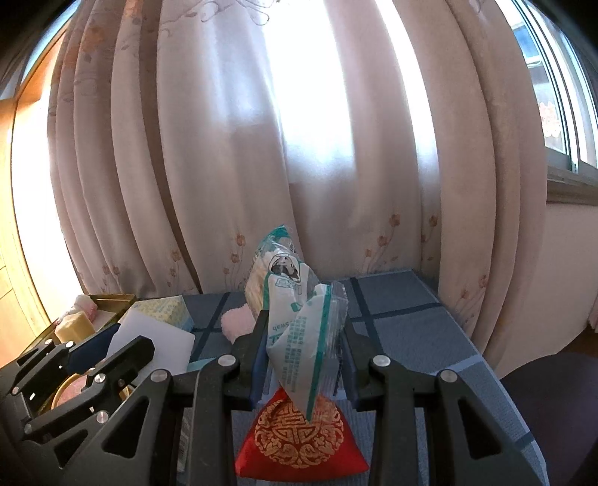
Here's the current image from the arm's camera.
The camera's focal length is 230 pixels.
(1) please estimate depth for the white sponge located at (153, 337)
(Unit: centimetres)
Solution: 12.4 centimetres
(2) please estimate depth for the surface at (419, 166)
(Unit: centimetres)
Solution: 28.4 centimetres
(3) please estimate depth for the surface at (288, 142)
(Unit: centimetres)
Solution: 28.7 centimetres
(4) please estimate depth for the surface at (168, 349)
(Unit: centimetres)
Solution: 12.4 centimetres
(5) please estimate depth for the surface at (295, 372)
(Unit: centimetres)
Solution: 9.1 centimetres
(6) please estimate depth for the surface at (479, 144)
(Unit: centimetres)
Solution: 16.0 centimetres
